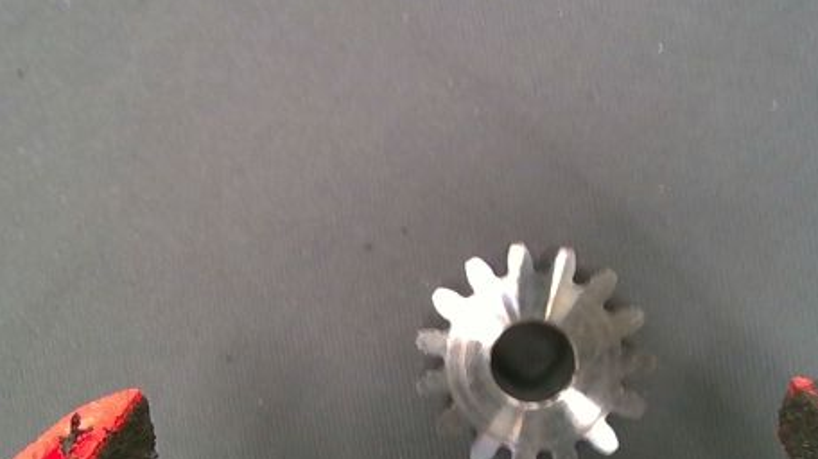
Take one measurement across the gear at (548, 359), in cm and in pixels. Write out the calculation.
Actual span ≈ 4.0 cm
Edges: (444, 364), (649, 356)
Apparent span = √((649 - 444)² + (364 - 356)²) = 205 px
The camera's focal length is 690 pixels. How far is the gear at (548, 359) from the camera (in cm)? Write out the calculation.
Distance from the camera = focal length · actual span / apparent span = 690 · 4.0 / 205 = 13.5 cm
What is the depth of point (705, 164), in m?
0.139
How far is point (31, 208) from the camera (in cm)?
14.6
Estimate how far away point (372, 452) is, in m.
0.142
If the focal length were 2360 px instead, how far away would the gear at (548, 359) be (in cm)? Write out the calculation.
Distance from the camera = focal length · actual span / apparent span = 2360 · 4.0 / 205 = 46.0 cm
